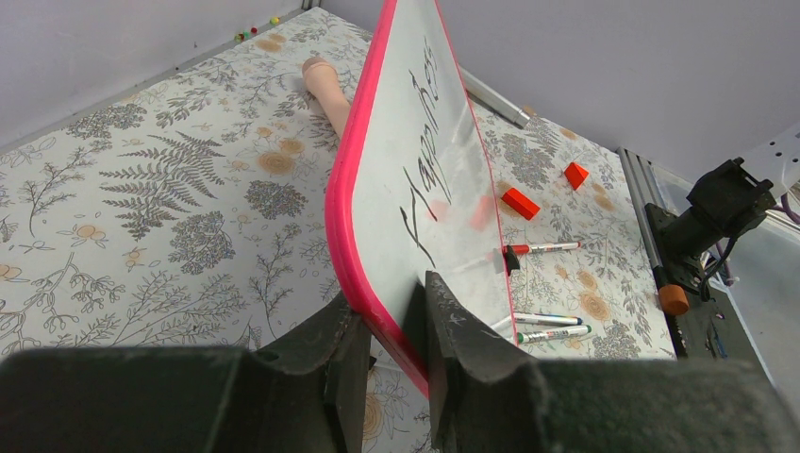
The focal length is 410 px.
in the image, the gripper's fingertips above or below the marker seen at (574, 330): above
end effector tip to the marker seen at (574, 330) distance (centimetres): 35.1
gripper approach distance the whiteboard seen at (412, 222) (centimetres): 2.1
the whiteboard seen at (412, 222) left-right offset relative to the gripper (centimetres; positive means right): 0.6
